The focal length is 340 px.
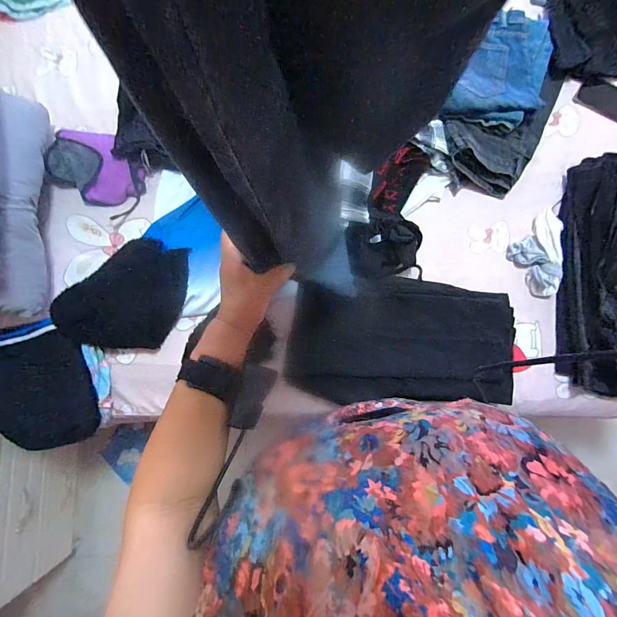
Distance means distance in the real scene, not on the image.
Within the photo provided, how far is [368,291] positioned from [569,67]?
0.764m

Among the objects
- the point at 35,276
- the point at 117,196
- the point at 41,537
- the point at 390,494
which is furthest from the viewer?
the point at 41,537

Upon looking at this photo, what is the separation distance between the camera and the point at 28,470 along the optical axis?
3.106ft

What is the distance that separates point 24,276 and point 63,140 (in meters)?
0.340

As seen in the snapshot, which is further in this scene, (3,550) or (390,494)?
(3,550)

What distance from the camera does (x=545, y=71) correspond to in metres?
0.818

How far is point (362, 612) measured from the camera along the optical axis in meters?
0.167

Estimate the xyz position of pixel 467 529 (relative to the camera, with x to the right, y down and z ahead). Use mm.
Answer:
(87, 121, 183)

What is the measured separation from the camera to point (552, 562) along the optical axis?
159 millimetres

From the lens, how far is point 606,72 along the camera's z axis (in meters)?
0.844

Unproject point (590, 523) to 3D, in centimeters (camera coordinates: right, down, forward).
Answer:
(15.0, 11.4, 17.8)

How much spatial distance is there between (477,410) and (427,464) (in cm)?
7.4

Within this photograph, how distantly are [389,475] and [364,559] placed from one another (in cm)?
6.0

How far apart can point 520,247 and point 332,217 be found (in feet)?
1.513

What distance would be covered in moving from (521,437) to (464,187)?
72.3cm

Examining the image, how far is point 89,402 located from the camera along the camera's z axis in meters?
0.772

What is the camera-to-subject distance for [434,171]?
79.0 centimetres

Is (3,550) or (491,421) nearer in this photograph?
(491,421)

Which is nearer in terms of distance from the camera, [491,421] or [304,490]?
[304,490]

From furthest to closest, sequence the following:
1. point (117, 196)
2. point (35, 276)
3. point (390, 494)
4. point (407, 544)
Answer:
1. point (117, 196)
2. point (35, 276)
3. point (390, 494)
4. point (407, 544)

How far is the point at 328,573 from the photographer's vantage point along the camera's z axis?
0.189 m

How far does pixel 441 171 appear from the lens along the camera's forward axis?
0.788 meters

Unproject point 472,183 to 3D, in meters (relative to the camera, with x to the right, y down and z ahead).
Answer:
(0.391, -0.299, 0.801)
